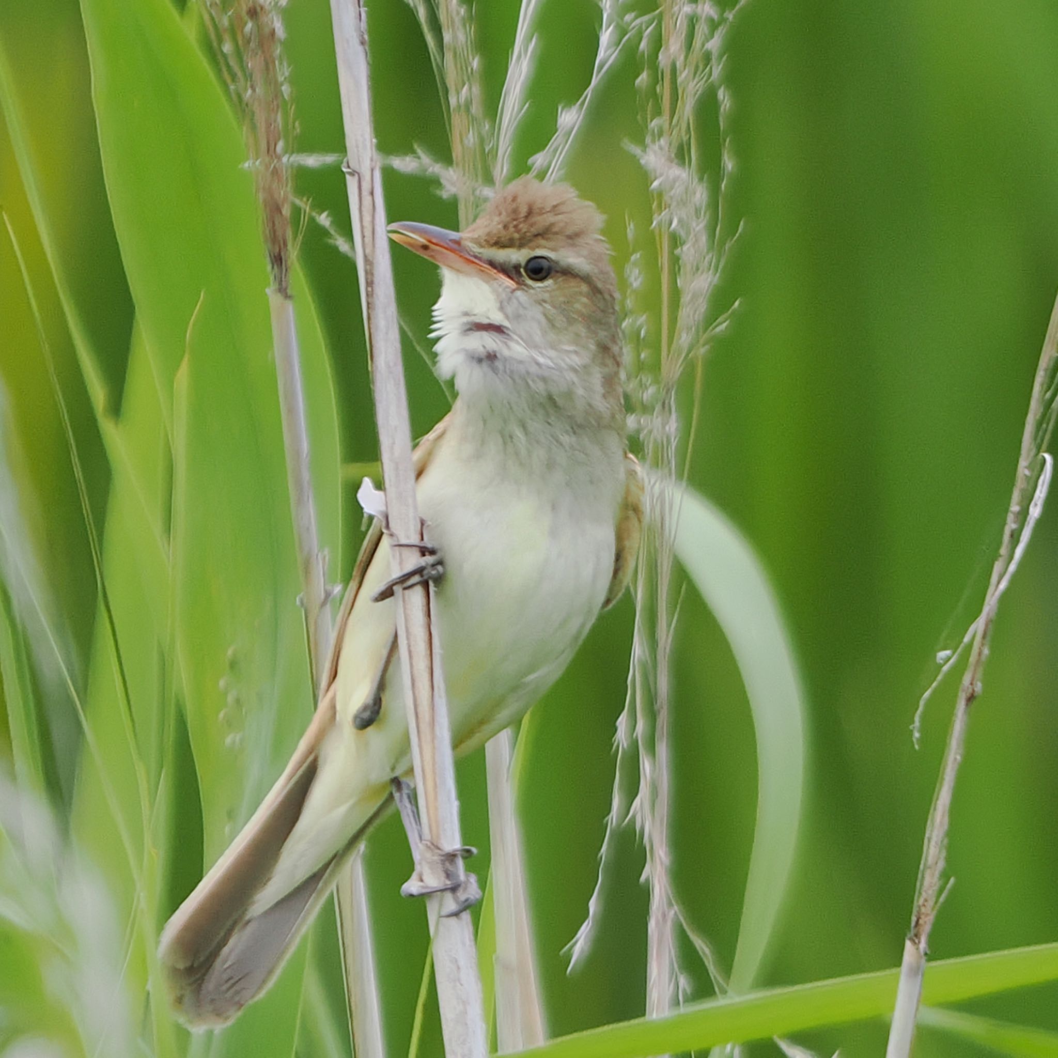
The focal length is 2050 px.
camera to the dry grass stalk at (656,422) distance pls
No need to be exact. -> 0.41 m.
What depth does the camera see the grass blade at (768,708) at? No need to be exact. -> 0.42 m.
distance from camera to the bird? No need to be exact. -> 0.41 m.
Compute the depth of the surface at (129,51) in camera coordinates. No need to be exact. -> 0.41 m.
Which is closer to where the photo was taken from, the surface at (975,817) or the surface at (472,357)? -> The surface at (472,357).
